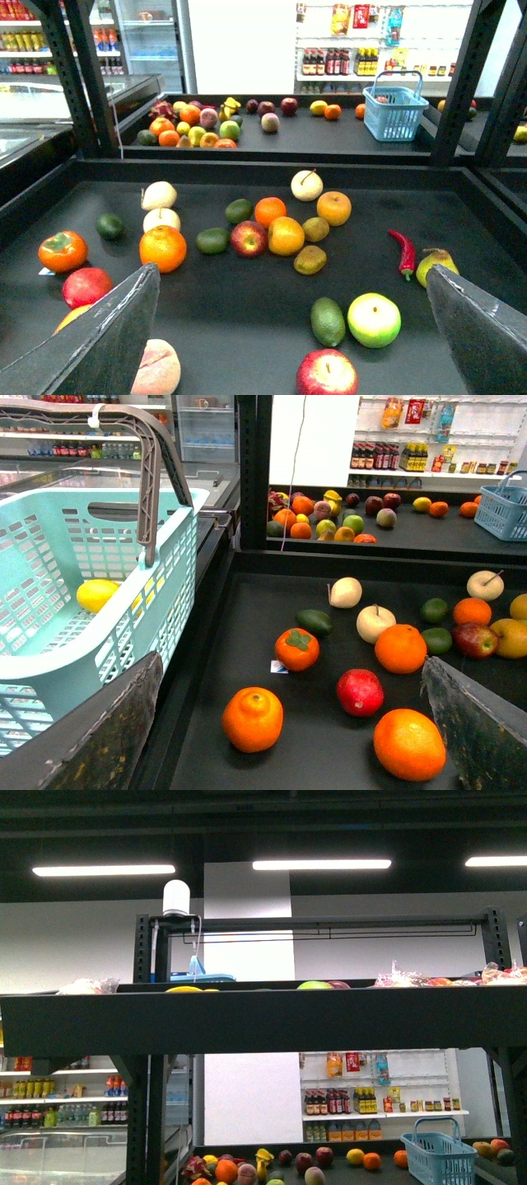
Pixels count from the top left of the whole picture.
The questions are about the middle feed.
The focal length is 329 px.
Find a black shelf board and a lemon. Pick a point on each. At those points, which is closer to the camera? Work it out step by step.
Black shelf board: pixel (247, 675), depth: about 64.3 cm
Lemon: pixel (97, 595), depth: about 51.9 cm
Compare the depths: 51.9 < 64.3
Closer to the camera: lemon
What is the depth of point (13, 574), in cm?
44.9
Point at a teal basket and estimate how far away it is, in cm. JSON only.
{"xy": [124, 634], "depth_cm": 27.1}
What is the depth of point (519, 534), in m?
1.27
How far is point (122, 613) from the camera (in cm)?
23.3
